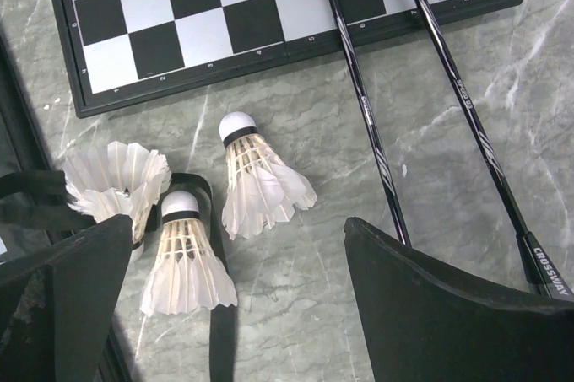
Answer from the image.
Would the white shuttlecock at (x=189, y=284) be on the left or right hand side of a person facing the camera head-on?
right
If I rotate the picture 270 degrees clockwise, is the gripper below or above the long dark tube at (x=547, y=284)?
below
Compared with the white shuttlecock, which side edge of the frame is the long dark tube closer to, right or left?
right
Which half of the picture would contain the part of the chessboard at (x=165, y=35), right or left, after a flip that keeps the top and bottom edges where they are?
right
